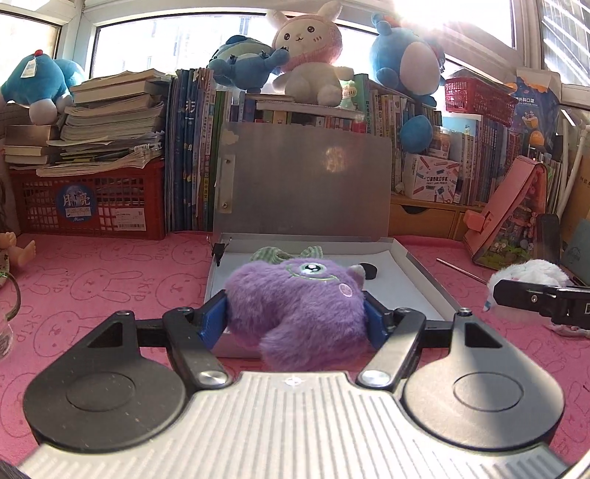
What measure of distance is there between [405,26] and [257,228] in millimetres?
628

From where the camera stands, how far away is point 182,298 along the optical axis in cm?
31.2

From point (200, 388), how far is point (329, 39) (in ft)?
2.005

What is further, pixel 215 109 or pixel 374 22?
pixel 374 22

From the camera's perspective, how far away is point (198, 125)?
419 mm

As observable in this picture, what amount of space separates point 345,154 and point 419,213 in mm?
214

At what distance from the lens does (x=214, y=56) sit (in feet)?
1.551

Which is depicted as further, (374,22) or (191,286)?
(374,22)

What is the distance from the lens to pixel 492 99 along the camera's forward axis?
516 mm

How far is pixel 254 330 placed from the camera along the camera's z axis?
11.9 centimetres

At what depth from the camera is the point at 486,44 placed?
1.824 ft

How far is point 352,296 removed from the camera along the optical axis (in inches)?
4.90

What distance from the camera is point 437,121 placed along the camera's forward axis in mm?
543

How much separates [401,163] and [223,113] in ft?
1.278

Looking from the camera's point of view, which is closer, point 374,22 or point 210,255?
point 210,255

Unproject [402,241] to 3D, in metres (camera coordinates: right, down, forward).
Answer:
(0.223, 0.019, 0.546)

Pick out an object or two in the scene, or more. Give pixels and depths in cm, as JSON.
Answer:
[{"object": "red crate", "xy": [89, 206], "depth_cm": 40.9}, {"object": "open grey box", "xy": [421, 269], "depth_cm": 38.4}, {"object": "box lid", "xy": [306, 177], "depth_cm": 47.8}, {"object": "purple one-eyed plush monster", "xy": [295, 298], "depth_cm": 12.1}]

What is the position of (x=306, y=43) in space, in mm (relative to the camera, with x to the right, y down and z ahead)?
(23, -390, 475)
